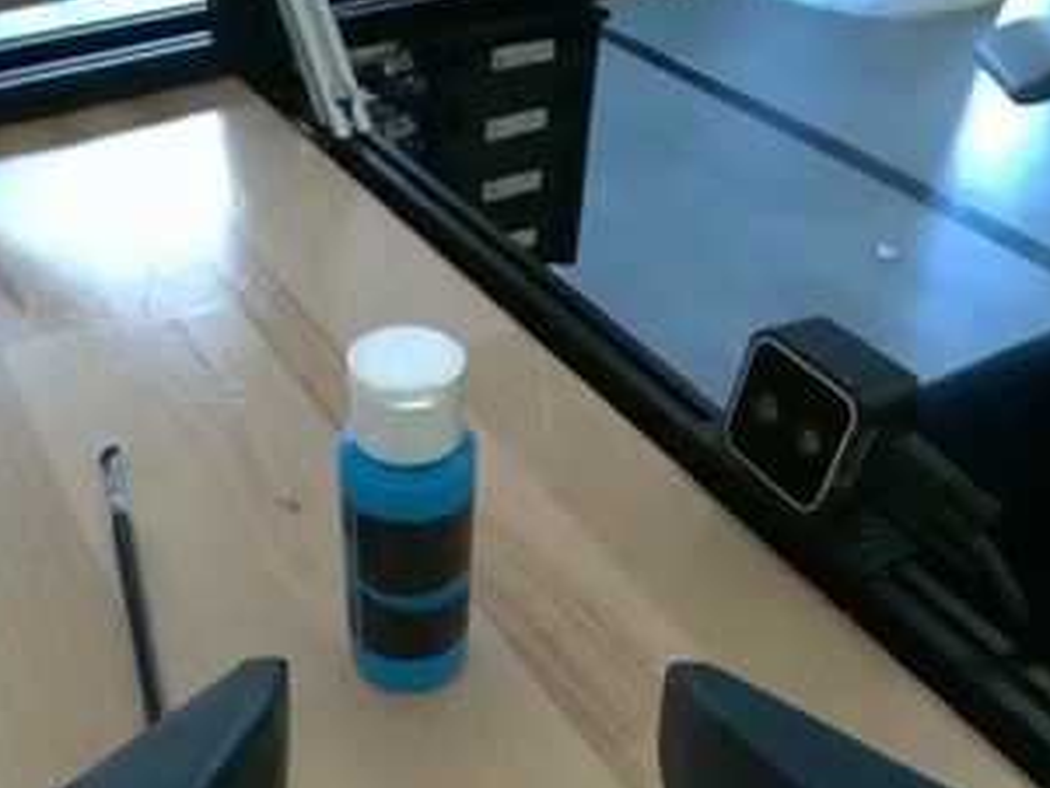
<question>Please report the distance between the lens and the blue bottle. Report lengths in inches.</question>
<answer>10.9 inches.</answer>
<question>Hey, how wide's the blue bottle in inches?</question>
<answer>1.3 inches.</answer>
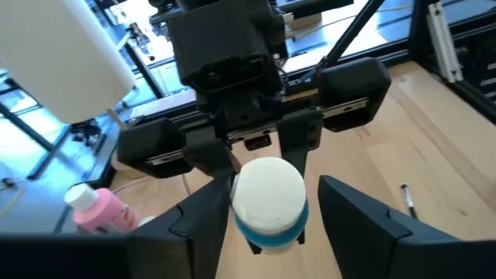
<question>Please report the distance between the lens and the white cap. Report lengths in inches.</question>
<answer>3.4 inches.</answer>
<question>Hey, how wide's the white cap in inches?</question>
<answer>1.0 inches.</answer>
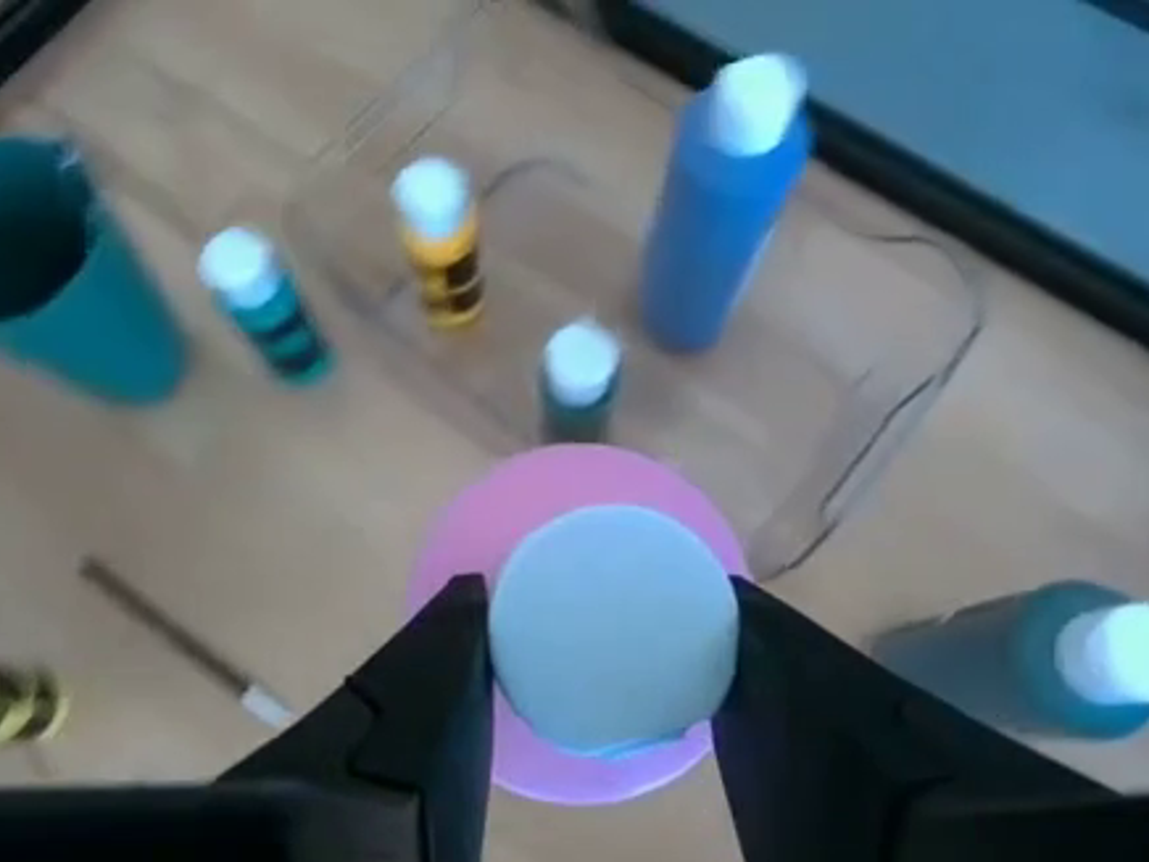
<question>Please report the distance between the lens and the grey bottle at pixel (1060,668). Report lengths in inches.</question>
<answer>10.1 inches.</answer>
<question>Hey, how wide's the small yellow-and-black bottle at pixel (441,243) in inches?</question>
<answer>1.2 inches.</answer>
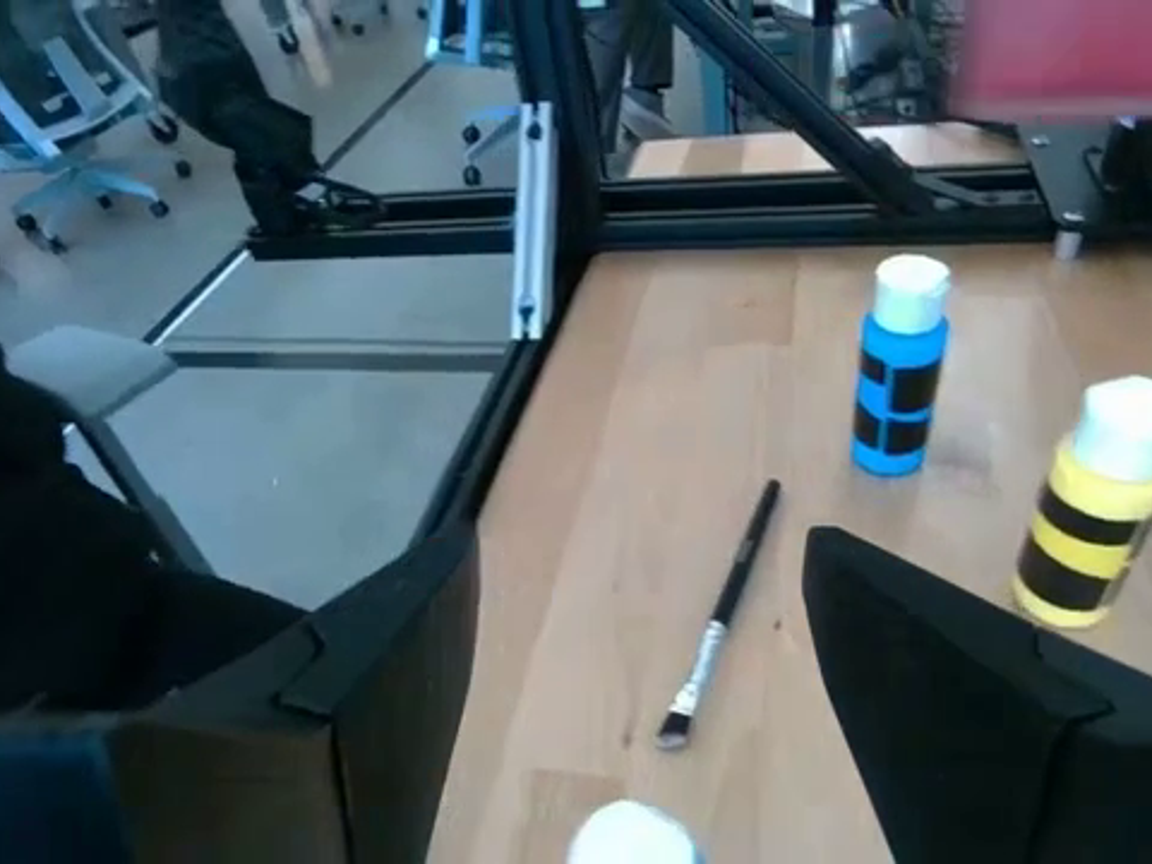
<question>Please report the distance between the lens and the paintbrush. Report lengths in inches.</question>
<answer>12.3 inches.</answer>
<question>Hey, how wide's the blue-banded bottle at pixel (896,368) in inches?</question>
<answer>1.2 inches.</answer>
